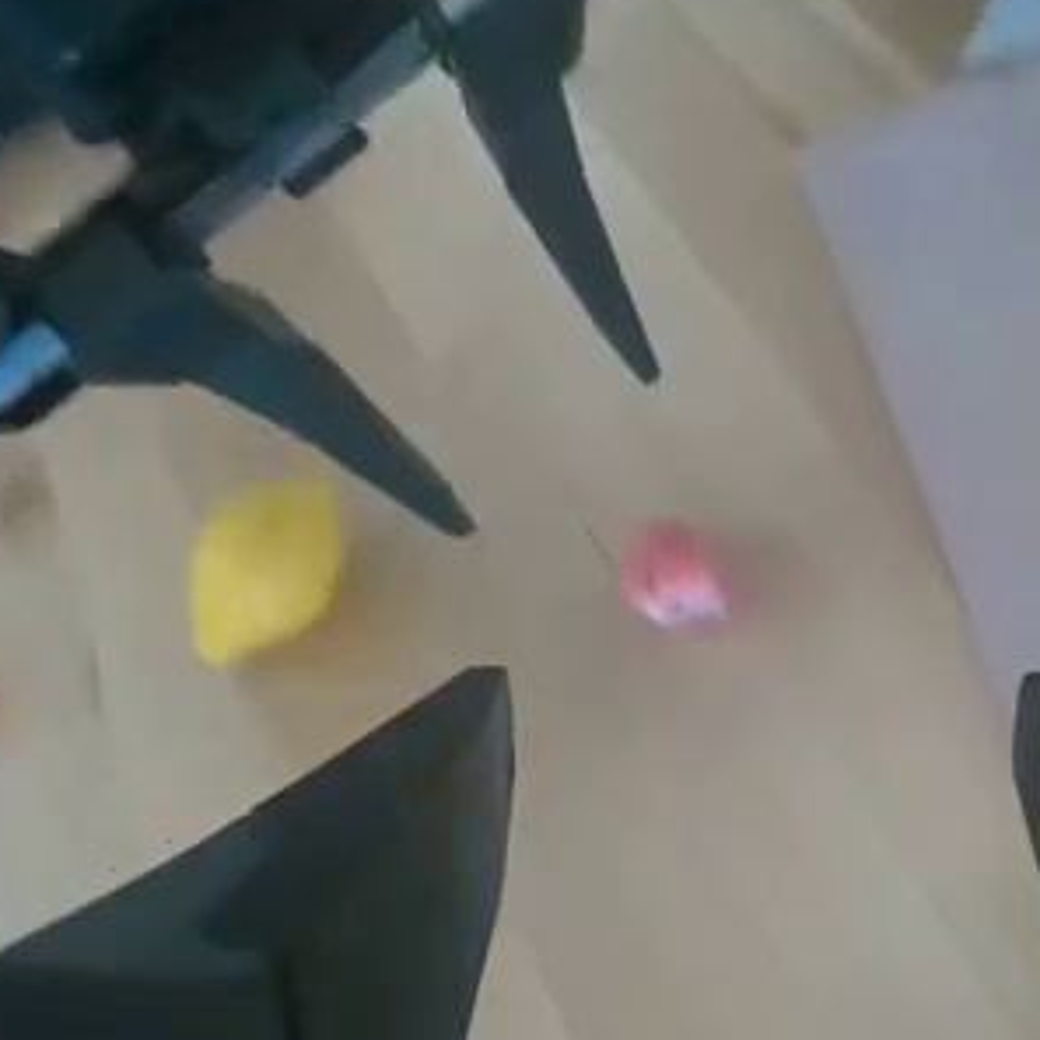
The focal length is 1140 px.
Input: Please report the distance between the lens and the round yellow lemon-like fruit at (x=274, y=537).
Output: 32.1 centimetres.
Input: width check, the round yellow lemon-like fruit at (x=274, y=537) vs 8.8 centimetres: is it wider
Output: No.
